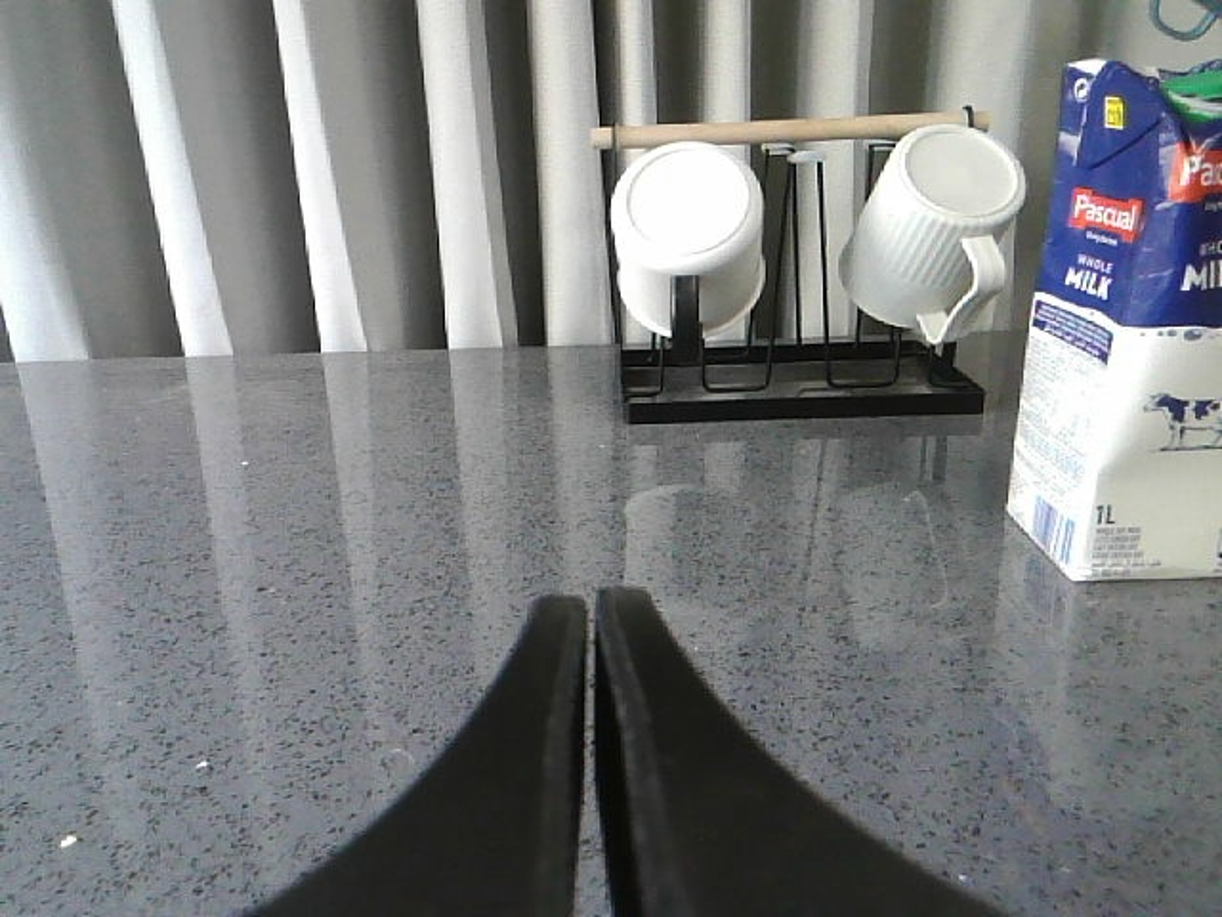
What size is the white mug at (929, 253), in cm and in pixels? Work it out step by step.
Real size ≈ 11.8 cm
Opposite edges: (897, 325), (985, 134)
Size in the image = √((985 - 897)² + (325 - 134)²) = 210 px
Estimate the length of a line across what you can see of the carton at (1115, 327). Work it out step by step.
Real size ≈ 20.4 cm
Opposite edges: (1115, 62), (1115, 577)
Size in the image = 577 - 62 = 515 px
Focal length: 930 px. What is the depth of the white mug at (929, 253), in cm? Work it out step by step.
Depth = focal length · real size / size in the image = 930 · 11.8 / 210 = 52.3 cm
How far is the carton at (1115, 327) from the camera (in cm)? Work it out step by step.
Depth = focal length · real size / size in the image = 930 · 20.4 / 515 = 36.8 cm
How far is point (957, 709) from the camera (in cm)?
31.7
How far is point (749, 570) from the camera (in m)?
0.412
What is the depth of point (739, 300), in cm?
56.7
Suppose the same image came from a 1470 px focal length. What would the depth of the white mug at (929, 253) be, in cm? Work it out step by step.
Depth = focal length · real size / size in the image = 1470 · 11.8 / 210 = 82.6 cm
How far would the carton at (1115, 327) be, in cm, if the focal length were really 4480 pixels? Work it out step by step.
Depth = focal length · real size / size in the image = 4480 · 20.4 / 515 = 177.5 cm
